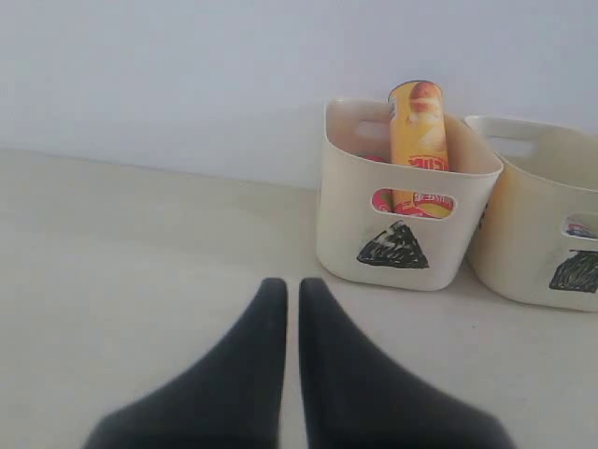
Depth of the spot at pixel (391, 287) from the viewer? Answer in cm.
42.9 centimetres
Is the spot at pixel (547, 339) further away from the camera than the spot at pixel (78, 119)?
No
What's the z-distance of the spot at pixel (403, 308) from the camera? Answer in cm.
40.1 centimetres
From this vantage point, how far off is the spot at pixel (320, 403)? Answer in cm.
6.0 centimetres
